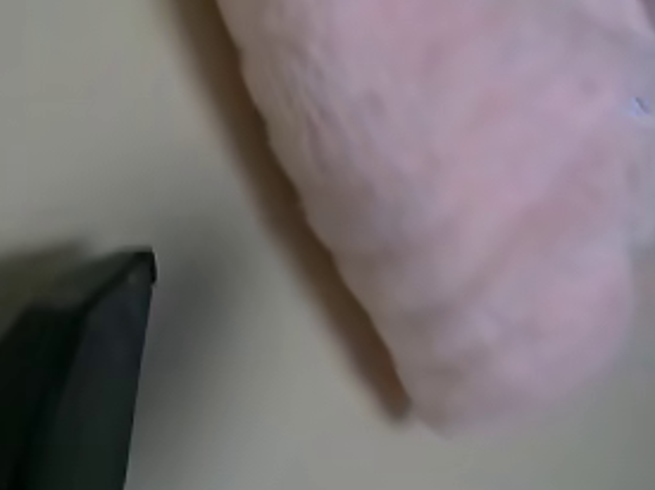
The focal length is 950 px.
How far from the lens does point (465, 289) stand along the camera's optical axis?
0.18 meters

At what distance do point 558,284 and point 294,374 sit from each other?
0.06m

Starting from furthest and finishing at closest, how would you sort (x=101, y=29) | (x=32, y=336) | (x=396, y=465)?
1. (x=396, y=465)
2. (x=101, y=29)
3. (x=32, y=336)

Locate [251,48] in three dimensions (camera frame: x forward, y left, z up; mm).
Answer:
(159, 13, 33)

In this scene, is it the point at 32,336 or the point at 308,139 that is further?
the point at 308,139

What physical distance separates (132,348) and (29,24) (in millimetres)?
54

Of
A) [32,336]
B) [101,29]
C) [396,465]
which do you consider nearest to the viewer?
[32,336]

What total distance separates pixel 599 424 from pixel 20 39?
0.24 m

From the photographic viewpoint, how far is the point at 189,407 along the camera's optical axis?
0.16 meters

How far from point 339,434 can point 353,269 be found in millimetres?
38

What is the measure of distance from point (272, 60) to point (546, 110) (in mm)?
67

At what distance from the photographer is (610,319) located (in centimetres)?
20.7

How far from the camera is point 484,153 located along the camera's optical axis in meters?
0.18

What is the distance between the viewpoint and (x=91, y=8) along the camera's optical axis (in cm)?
14.8

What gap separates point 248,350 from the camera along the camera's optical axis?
0.17 metres

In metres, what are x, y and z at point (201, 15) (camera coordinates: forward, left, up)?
(0.169, 0.023, 0.042)

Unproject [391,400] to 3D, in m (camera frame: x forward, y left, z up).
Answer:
(0.210, -0.014, -0.035)

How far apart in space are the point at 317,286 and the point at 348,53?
0.05m

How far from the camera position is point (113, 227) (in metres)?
0.15

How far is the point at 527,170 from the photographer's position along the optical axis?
0.19m

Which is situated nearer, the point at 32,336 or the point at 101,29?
the point at 32,336

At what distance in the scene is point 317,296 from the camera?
0.19 meters
